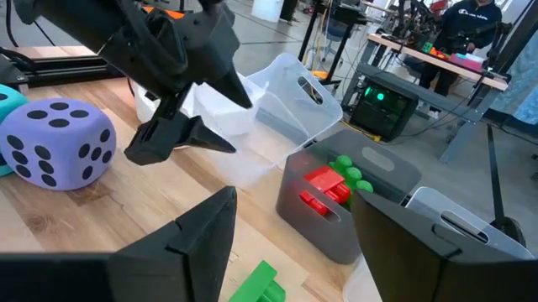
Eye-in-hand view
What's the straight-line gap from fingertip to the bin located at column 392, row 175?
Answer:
15.0 inches.
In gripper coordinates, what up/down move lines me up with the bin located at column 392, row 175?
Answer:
Down by 5.3 inches.
